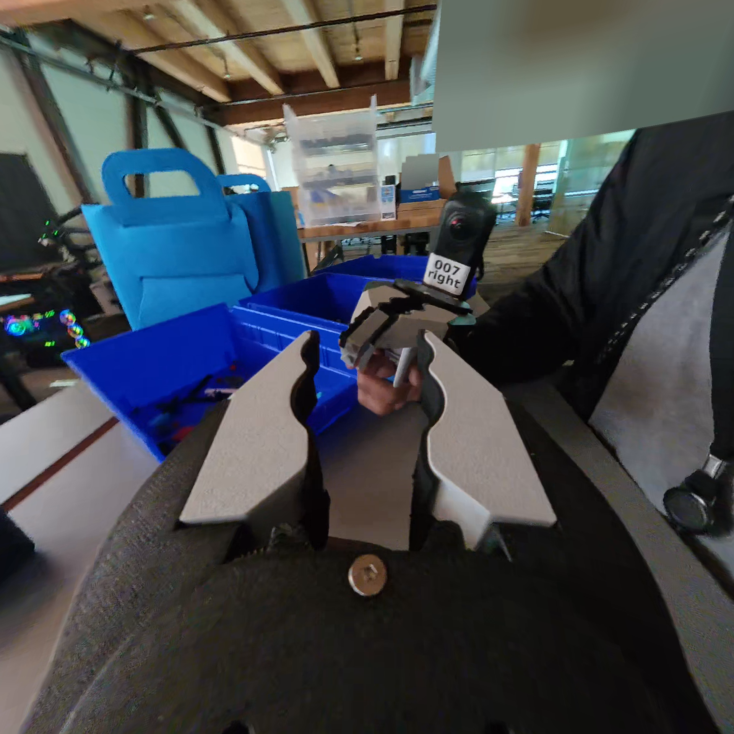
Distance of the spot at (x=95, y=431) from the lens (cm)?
40.1 cm
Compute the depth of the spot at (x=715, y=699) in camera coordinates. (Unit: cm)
15.6 cm
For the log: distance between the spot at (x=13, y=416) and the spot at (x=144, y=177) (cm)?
451.5 cm
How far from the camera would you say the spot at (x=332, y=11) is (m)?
4.299 m
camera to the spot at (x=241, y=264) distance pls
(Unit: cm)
54.3 cm
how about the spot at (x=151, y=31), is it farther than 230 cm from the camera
Yes
